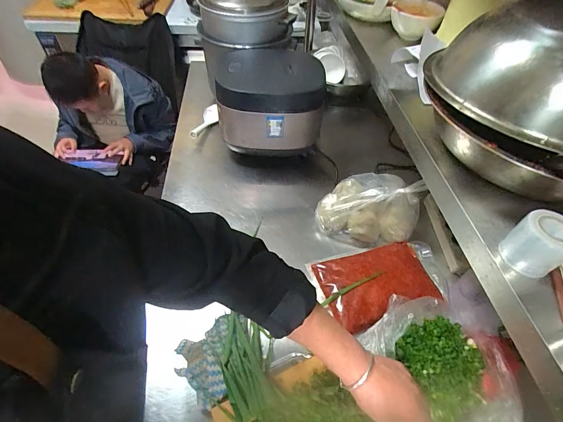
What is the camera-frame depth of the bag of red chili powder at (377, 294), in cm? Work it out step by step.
Opposite edges: (328, 308), (436, 266)
True size across the line of sight ≈ 25.5 cm
Apparent size = √((436 − 328)² + (308 − 266)²) = 116 px
Focal length ≈ 310 px
Distance from the camera = focal length × true size / apparent size = 310 × 25.5 / 116 = 68.1 cm
